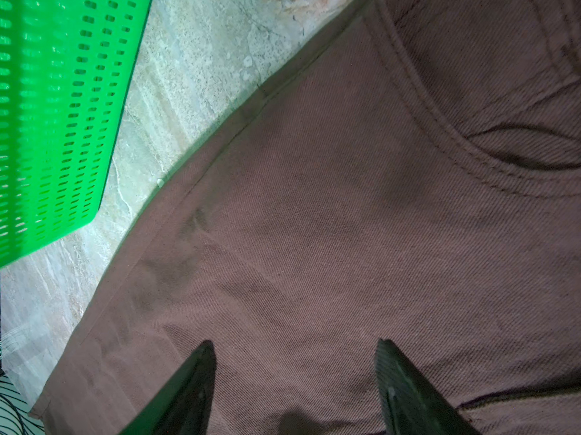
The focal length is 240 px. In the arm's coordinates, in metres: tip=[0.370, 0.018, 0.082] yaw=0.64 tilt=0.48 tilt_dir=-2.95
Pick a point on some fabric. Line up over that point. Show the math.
Fabric: at (397, 203)
Spot straight below the gripper: (339, 270)
Offset right in the image ≈ 0.029 m
Offset up in the image ≈ 0.044 m
Image right, in the arm's axes = (cos(yaw), sin(yaw)) = (cos(0.64), sin(0.64)) = (0.802, 0.597)
Image up, in the arm's axes = (-sin(yaw), cos(yaw)) = (-0.597, 0.802)
Move = offset right · image right + offset up · image up = 0.029 · (0.802, 0.597) + 0.044 · (-0.597, 0.802) = (-0.003, 0.053) m
Goal = tip + move = (0.370, 0.018) + (-0.003, 0.053) = (0.367, 0.071) m
Length of the move = √((-0.003)² + 0.053²) = 0.053 m
Lined up to begin with (within 0.02 m)? 0.053 ≥ 0.02, so no
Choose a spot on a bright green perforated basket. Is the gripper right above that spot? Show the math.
Bright green perforated basket: at (36, 62)
Spot straight below the gripper: (339, 270)
Offset right in the image ≈ -0.147 m
Offset up in the image ≈ 0.112 m
Image right, in the arm's axes = (cos(yaw), sin(yaw)) = (cos(0.64), sin(0.64)) = (0.802, 0.597)
Image up, in the arm's axes = (-sin(yaw), cos(yaw)) = (-0.597, 0.802)
Move = offset right · image right + offset up · image up = -0.147 · (0.802, 0.597) + 0.112 · (-0.597, 0.802) = (-0.185, 0.002) m
Goal = tip + move = (0.370, 0.018) + (-0.185, 0.002) = (0.185, 0.020) m
Length of the move = √((-0.185)² + 0.002²) = 0.185 m
Lined up (within 0.02 m)? 0.185 ≥ 0.02, so no
